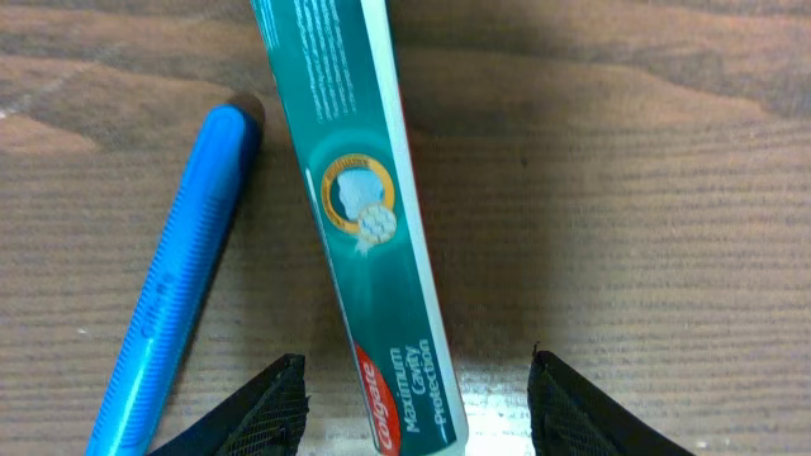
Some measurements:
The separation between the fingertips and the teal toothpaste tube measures 3 inches.
